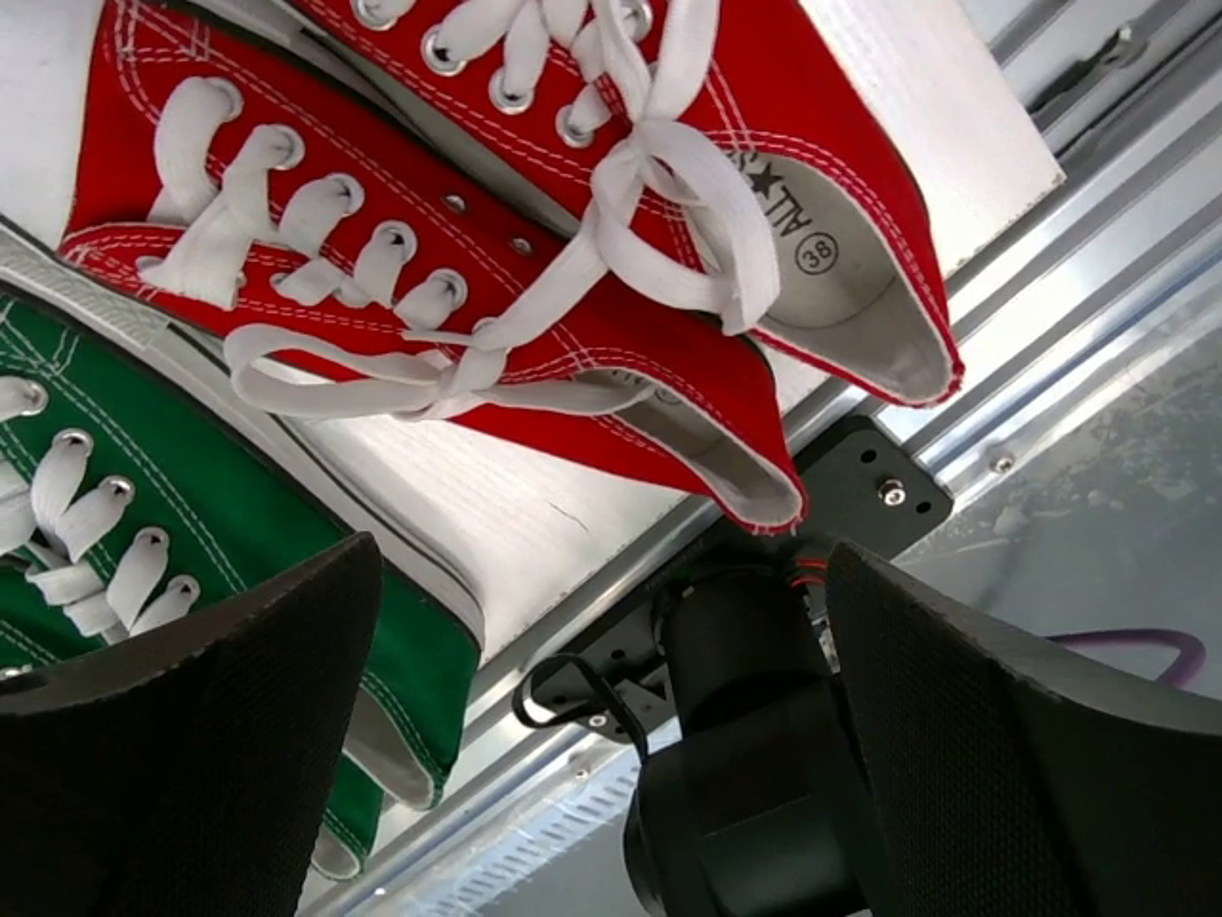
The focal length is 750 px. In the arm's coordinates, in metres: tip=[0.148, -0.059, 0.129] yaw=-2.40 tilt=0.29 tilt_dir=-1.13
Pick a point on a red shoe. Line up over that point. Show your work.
Red shoe: pixel (249, 199)
Going straight down, the gripper lands at: (584, 401)
Offset right in the picture ≈ -0.076 m
Offset up in the picture ≈ 0.052 m
Picture right, in the arm's axes = (cos(yaw), sin(yaw)) = (cos(-2.40), sin(-2.40)) = (-0.737, -0.675)
Picture up, in the arm's axes = (-sin(yaw), cos(yaw)) = (0.675, -0.737)
Move = offset right × picture right + offset up × picture up = -0.076 × (-0.737, -0.675) + 0.052 × (0.675, -0.737) = (0.091, 0.013) m
Target = tip + move = (0.148, -0.059) + (0.091, 0.013) = (0.239, -0.046) m
Distance to move = √(0.091² + 0.013²) = 0.092 m
Lined up before the move (within 0.02 m)? 0.092 ≥ 0.02, so no
